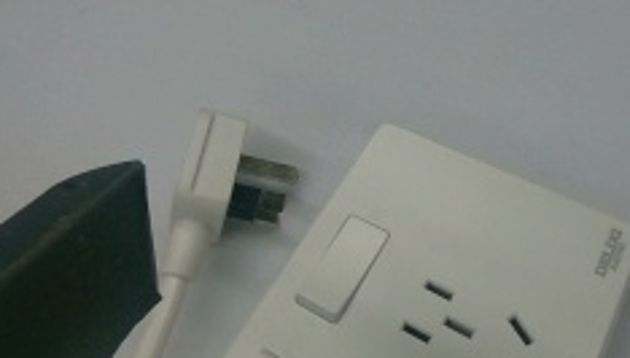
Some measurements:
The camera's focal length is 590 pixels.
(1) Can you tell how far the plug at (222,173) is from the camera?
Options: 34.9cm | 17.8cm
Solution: 17.8cm
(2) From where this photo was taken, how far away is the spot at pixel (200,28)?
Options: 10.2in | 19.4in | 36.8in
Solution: 10.2in
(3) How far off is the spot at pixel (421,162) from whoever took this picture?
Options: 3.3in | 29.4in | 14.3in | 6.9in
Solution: 6.9in
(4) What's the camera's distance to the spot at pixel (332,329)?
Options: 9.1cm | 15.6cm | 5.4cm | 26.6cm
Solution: 15.6cm
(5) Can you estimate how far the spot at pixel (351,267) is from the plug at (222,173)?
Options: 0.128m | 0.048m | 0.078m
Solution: 0.048m
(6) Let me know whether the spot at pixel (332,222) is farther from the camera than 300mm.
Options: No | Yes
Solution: No
